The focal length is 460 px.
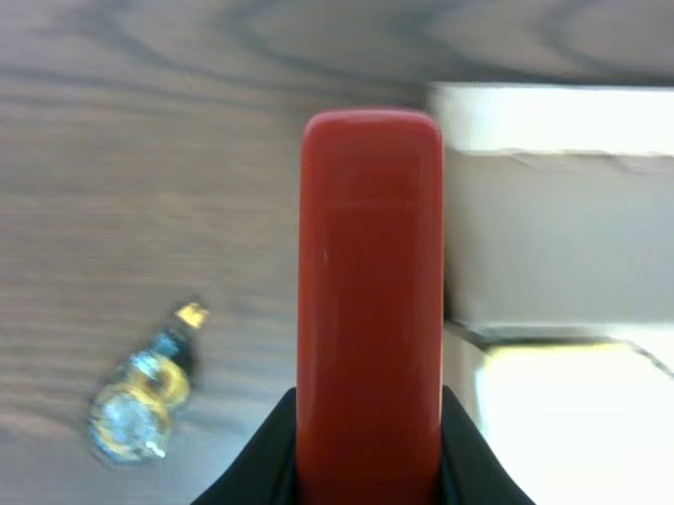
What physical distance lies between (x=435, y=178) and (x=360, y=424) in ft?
0.12

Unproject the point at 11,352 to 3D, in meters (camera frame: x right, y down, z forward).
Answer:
(-0.191, 0.059, 0.277)

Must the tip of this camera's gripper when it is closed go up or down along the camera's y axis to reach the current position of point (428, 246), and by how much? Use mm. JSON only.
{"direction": "up", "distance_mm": 35}

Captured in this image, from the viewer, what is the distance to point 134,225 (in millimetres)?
281

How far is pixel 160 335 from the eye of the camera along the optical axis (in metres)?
0.27

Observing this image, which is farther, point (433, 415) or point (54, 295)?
point (54, 295)

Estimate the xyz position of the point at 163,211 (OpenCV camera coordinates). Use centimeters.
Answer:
(-10.4, -2.5, 28.1)

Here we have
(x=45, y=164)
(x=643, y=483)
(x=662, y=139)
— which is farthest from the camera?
(x=45, y=164)

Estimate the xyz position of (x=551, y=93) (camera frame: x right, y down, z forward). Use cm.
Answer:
(12.1, -9.0, 24.9)

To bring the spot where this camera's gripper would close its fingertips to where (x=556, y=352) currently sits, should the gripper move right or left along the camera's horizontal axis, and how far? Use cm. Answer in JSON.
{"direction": "right", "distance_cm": 8.5}

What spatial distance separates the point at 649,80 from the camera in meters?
0.28

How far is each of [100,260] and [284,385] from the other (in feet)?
0.44

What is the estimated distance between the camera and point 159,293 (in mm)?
278

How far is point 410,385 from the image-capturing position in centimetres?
6.6

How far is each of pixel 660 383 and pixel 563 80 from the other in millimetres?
197

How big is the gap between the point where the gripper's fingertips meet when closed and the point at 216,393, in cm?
20.0

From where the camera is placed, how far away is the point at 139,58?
0.944 ft

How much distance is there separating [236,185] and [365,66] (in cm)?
11.0

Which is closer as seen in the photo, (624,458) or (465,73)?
(624,458)

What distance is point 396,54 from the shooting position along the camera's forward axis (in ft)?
0.94

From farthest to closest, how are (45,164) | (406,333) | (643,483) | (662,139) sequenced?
(45,164) > (662,139) > (643,483) > (406,333)

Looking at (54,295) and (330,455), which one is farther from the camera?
(54,295)

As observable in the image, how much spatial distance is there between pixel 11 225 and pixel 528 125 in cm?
31.4

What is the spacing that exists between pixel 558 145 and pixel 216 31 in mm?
222

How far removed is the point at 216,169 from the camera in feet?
0.93

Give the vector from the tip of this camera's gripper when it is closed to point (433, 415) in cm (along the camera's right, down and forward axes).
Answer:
(1.0, -0.9, -2.7)

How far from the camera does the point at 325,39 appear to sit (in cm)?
28.7
